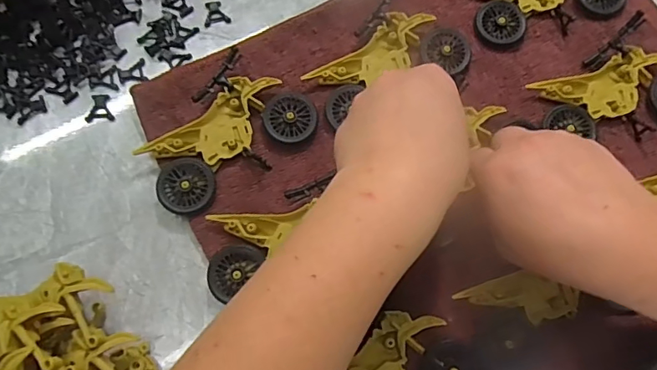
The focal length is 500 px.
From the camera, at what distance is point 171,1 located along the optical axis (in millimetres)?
391

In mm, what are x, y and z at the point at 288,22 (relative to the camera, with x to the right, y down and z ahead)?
(-30, -124, 381)

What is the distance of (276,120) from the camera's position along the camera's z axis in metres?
0.346

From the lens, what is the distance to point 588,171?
25.1 cm

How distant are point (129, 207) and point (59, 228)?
0.153 ft

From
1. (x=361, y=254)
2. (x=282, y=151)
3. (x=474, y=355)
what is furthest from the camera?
(x=282, y=151)

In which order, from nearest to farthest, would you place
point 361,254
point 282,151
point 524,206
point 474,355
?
1. point 361,254
2. point 524,206
3. point 474,355
4. point 282,151

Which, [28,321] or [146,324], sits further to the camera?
[146,324]

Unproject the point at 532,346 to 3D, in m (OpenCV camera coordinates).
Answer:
(0.125, 0.098, 0.304)

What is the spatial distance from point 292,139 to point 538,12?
21.6 cm

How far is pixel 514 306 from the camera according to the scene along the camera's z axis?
31.2cm

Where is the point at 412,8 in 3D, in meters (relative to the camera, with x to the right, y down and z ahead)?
(0.065, -0.136, 0.386)

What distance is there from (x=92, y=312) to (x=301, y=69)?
0.215 meters

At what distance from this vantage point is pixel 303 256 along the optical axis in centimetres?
21.5

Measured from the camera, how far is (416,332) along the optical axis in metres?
0.302

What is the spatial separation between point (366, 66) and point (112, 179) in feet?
0.642

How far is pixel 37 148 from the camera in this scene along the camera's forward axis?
350 millimetres

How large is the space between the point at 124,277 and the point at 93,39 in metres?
0.183

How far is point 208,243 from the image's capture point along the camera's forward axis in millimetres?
326

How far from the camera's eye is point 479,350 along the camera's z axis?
30.5 cm

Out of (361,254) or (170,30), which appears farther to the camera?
(170,30)

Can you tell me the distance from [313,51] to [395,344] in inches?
8.47

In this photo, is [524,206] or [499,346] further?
[499,346]
